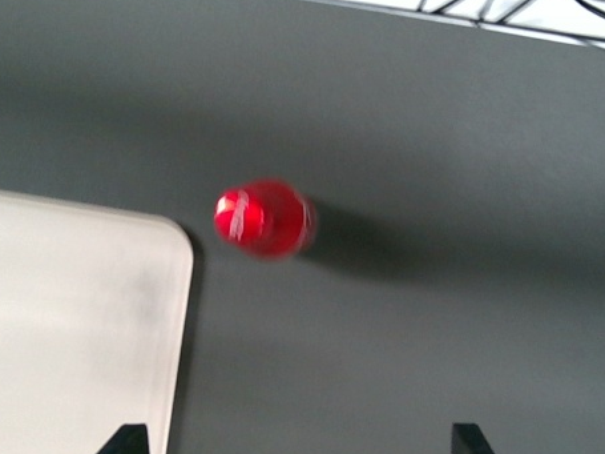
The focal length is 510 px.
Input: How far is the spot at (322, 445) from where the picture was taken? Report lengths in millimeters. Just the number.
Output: 434
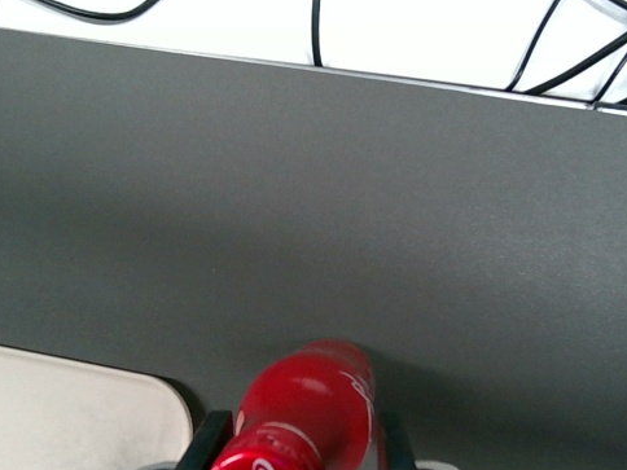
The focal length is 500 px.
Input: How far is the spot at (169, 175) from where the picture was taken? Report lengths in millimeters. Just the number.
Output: 318
